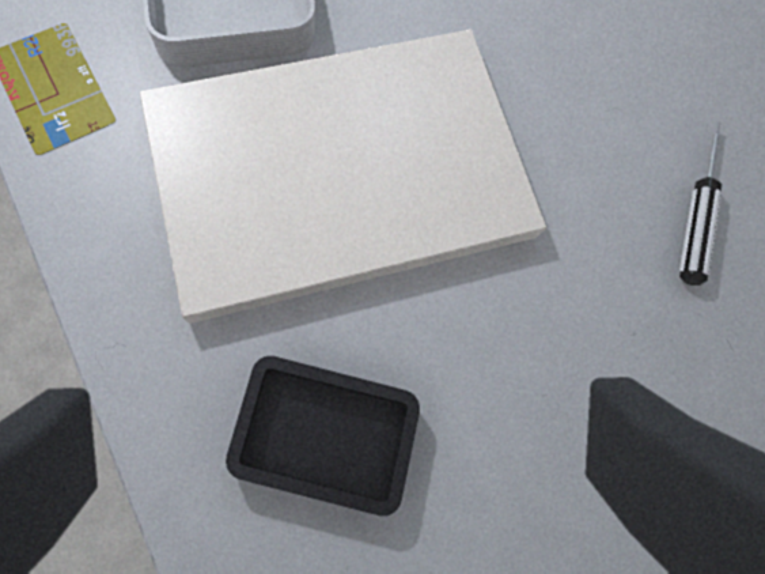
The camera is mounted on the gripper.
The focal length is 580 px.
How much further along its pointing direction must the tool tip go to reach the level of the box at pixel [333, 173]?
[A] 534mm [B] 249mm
[B]

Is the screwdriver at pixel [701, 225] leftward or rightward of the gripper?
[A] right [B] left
[A]

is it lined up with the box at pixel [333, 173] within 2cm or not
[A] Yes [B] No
[B]

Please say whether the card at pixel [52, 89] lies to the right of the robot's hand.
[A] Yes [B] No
[B]

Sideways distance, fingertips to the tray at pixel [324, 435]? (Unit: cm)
Left: 1.1cm.

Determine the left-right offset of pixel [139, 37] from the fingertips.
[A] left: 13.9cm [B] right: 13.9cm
[A]

